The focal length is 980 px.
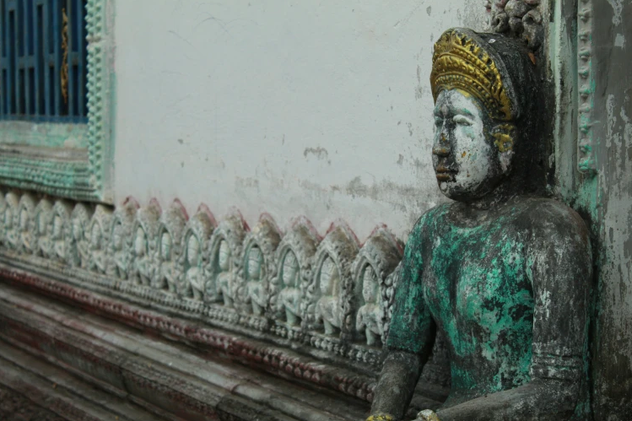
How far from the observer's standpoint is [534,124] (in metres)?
2.32

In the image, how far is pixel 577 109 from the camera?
2275 mm

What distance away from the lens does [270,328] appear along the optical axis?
3.46 m

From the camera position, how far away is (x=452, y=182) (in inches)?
91.5

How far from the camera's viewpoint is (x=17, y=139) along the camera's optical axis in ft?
17.7

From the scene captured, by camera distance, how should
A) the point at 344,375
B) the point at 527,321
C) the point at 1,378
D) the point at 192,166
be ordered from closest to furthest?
the point at 527,321 → the point at 344,375 → the point at 192,166 → the point at 1,378

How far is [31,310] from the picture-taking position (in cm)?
488

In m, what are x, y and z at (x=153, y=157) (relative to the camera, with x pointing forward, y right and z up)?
(4.24, -0.70, 0.23)

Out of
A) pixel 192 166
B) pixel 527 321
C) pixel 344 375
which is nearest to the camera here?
pixel 527 321

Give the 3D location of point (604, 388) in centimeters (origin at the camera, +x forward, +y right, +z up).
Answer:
(222, 66, -40)

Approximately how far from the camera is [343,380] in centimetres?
300

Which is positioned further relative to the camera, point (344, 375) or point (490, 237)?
point (344, 375)

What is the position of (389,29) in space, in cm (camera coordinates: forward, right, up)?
(294, 22, 55)

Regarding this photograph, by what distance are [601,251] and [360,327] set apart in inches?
38.3

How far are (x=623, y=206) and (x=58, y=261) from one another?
338 centimetres

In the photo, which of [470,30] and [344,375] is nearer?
[470,30]

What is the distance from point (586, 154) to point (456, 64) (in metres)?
0.37

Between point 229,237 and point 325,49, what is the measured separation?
86cm

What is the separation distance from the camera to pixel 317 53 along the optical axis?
3.26 metres

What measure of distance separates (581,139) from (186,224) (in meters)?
2.08

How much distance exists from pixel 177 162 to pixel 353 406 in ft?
4.92

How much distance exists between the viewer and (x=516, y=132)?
2.29m
